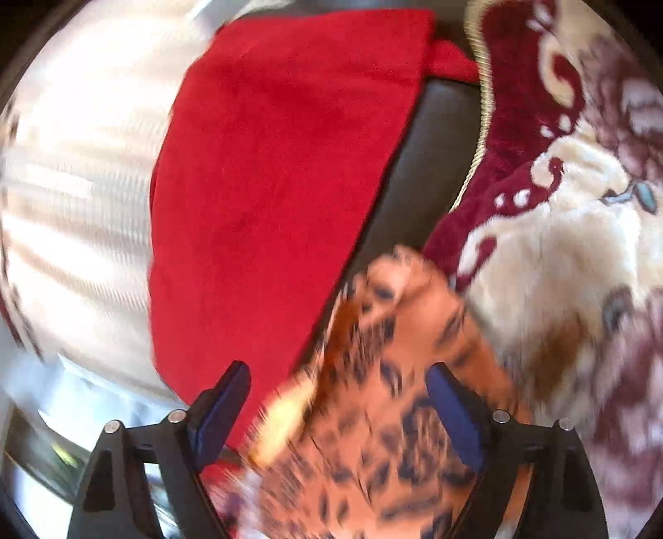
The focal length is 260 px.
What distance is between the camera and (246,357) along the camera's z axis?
1.890 ft

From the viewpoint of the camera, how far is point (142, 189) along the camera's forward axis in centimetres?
70.1

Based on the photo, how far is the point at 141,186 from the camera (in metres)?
0.69

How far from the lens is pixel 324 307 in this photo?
0.43 meters

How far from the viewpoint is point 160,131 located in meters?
0.61
